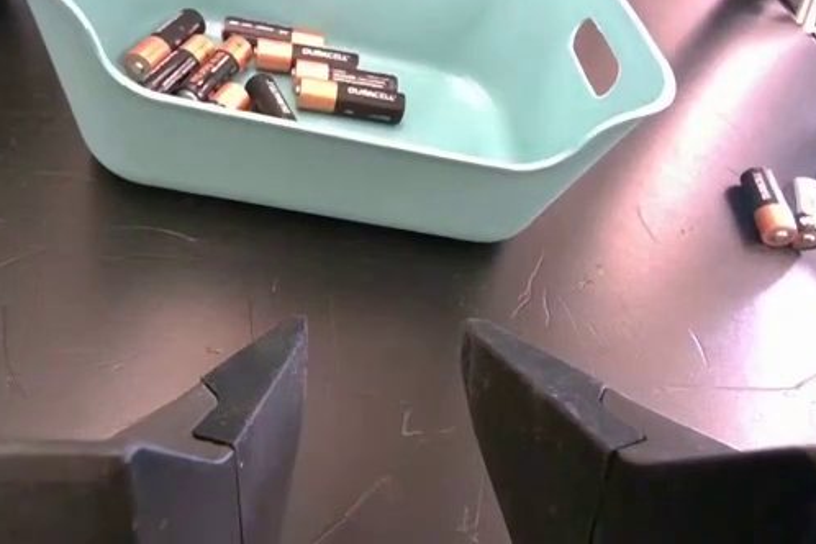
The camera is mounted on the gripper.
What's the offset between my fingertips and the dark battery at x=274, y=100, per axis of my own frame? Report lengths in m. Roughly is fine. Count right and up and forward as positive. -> [-0.04, 0.04, 0.16]
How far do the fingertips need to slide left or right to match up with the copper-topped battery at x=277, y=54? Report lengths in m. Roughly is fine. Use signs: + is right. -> -0.04
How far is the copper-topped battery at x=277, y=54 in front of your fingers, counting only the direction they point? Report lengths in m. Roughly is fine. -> 0.19
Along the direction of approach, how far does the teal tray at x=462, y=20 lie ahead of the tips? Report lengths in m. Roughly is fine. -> 0.21
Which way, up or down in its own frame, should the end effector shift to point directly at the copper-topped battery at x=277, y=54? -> up
